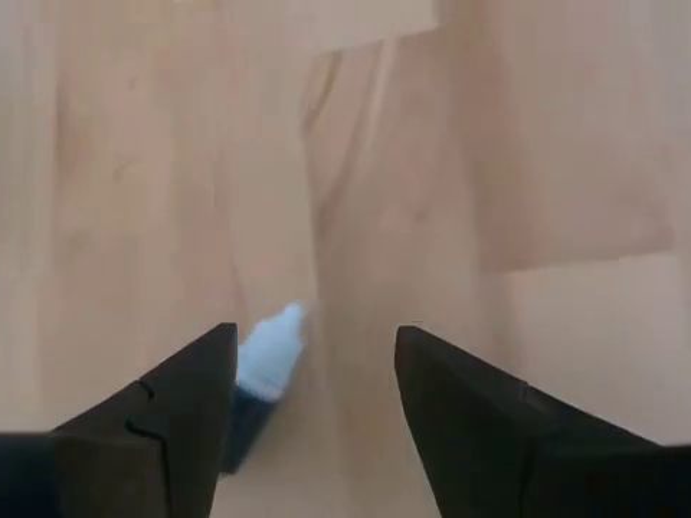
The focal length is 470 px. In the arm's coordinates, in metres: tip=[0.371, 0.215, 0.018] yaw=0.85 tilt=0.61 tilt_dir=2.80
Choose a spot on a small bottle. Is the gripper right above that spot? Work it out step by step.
Small bottle: at (271, 350)
Where the gripper would land: (342, 344)
Error right in the image ≈ -0.018 m
Error up in the image ≈ -0.002 m
Image right, in the arm's axes = (cos(yaw), sin(yaw)) = (cos(0.85), sin(0.85)) = (0.660, 0.751)
Image up, in the arm's axes = (-sin(yaw), cos(yaw)) = (-0.751, 0.660)
Move = error right × image right + error up × image up = -0.018 × (0.660, 0.751) + (-0.002) × (-0.751, 0.660) = (-0.010, -0.015) m
New position = tip + move = (0.371, 0.215) + (-0.010, -0.015) = (0.361, 0.200) m
Distance to move = √((-0.010)² + (-0.015)²) = 0.018 m
Lined up (within 0.02 m)? 0.018 < 0.02, so yes
